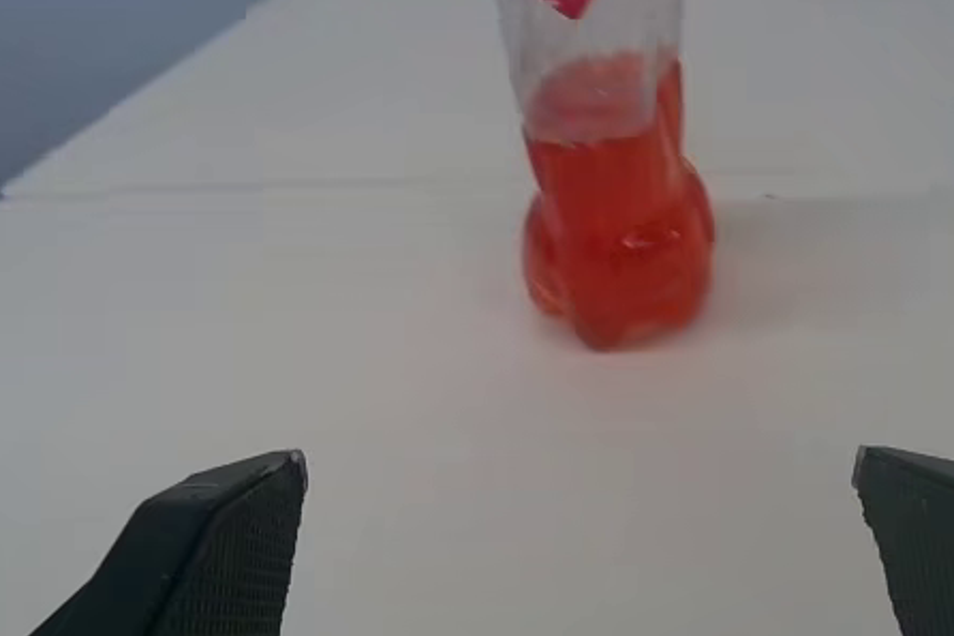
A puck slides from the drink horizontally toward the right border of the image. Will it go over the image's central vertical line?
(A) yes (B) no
B
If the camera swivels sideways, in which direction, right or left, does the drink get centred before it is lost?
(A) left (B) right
B
